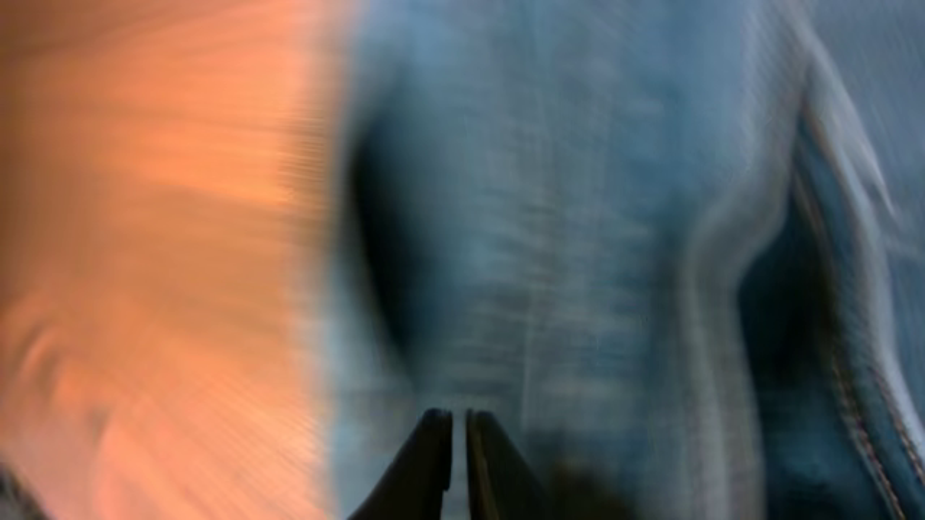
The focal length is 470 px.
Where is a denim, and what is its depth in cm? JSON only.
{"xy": [612, 194], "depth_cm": 18.2}
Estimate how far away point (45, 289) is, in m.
0.497
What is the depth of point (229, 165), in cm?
31.8
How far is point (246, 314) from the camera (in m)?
0.312
